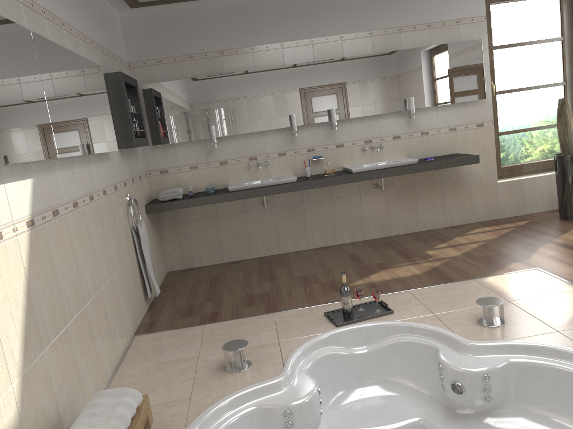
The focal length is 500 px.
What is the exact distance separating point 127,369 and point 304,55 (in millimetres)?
3403

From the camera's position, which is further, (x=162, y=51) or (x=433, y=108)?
(x=433, y=108)

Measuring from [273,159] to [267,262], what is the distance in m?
1.05

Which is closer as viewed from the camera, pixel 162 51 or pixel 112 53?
pixel 112 53

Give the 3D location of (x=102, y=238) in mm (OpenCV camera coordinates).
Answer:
(-1174, 155, 3158)

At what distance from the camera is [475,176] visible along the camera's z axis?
533 cm

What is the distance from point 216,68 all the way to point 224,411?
11.4 feet

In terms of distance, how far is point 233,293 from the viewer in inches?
164

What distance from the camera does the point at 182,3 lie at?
15.6ft

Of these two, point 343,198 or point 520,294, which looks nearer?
point 520,294

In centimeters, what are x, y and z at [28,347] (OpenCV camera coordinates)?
(-104, 53, 199)

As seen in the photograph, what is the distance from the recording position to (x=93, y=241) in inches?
118

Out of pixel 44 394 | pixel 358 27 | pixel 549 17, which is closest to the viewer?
pixel 44 394

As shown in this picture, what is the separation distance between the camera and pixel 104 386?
278 centimetres

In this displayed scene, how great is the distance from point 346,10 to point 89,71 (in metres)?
2.79

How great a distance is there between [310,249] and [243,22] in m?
2.39

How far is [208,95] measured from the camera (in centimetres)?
486

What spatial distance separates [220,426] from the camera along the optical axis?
235 cm

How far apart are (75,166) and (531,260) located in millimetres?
3388

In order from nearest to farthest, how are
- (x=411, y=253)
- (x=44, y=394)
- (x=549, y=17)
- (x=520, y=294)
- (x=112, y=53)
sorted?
(x=44, y=394), (x=520, y=294), (x=112, y=53), (x=411, y=253), (x=549, y=17)

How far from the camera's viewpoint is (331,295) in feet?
12.4

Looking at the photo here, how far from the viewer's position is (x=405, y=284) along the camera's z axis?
12.4ft

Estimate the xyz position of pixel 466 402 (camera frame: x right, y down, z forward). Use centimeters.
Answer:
(94, 98, 259)
